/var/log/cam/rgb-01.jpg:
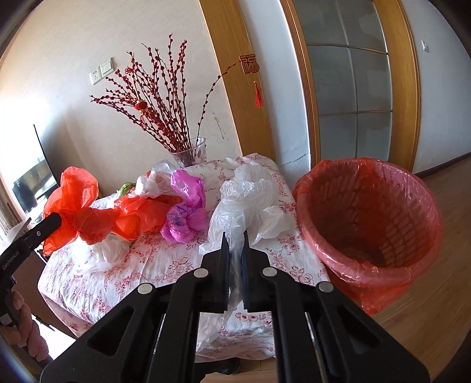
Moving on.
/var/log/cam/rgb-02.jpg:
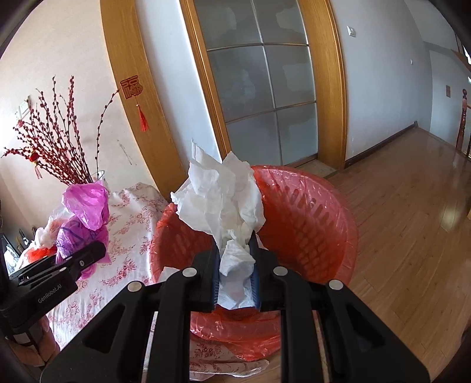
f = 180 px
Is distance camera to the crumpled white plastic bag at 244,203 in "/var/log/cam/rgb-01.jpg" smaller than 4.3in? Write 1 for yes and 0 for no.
0

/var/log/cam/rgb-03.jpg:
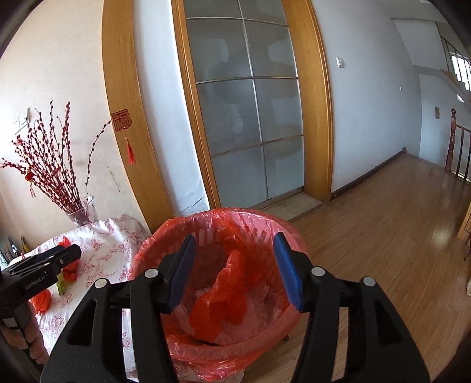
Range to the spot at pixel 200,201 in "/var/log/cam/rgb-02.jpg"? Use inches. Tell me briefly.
Close to 4.8in.

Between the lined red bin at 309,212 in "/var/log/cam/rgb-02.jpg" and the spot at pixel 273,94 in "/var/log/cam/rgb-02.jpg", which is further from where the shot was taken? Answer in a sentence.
The spot at pixel 273,94 in "/var/log/cam/rgb-02.jpg", it's more distant.

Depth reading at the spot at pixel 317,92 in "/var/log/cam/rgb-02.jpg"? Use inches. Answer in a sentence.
Its depth is about 47.7in.

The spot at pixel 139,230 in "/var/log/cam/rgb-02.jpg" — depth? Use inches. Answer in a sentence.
I'd estimate 11.1in.

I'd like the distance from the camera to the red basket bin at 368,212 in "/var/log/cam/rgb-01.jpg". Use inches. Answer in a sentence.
I'd estimate 13.7in.

